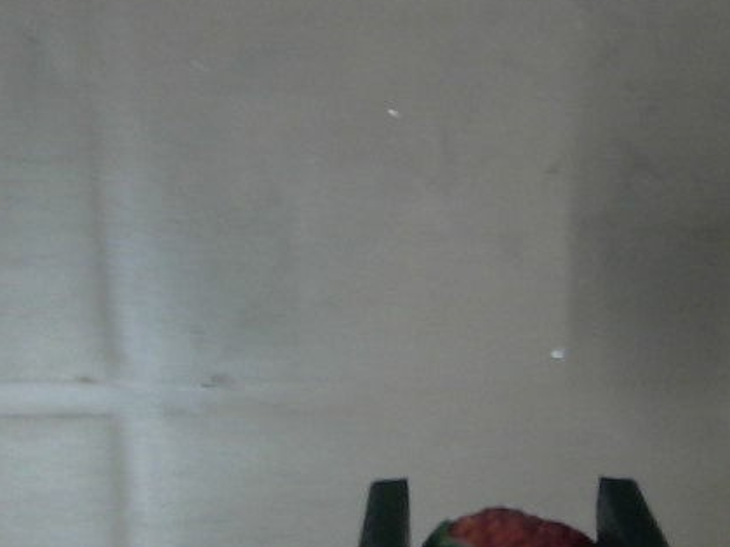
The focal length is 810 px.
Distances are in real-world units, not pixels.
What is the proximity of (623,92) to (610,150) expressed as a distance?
1.7cm

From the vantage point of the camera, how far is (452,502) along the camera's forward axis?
248 mm

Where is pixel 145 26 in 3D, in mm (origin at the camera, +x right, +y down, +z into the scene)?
(-62, -70, 233)

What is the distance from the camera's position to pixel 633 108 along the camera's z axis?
0.225 meters

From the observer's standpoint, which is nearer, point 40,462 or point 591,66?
point 591,66

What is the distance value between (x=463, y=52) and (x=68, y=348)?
0.145 meters

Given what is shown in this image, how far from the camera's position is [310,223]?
9.37 inches

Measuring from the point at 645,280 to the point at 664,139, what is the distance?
4.2 centimetres

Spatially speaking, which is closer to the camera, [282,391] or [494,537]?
[494,537]

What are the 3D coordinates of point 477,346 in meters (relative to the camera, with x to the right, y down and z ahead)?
(0.033, 0.022, 0.240)

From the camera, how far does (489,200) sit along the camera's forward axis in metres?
0.233

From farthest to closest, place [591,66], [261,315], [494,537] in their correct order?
[261,315] → [591,66] → [494,537]

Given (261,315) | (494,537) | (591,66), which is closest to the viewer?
(494,537)

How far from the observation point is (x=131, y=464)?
255 mm

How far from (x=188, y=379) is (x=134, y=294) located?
1.17 inches

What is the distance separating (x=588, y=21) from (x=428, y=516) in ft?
0.508

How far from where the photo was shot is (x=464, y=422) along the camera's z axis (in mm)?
244

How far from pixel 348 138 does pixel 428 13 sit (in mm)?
42

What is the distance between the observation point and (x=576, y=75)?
225 mm

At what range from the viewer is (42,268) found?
247 mm

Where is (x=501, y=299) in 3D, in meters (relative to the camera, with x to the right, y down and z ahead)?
(0.040, 0.008, 0.237)

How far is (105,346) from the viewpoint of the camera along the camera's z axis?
25.0 centimetres
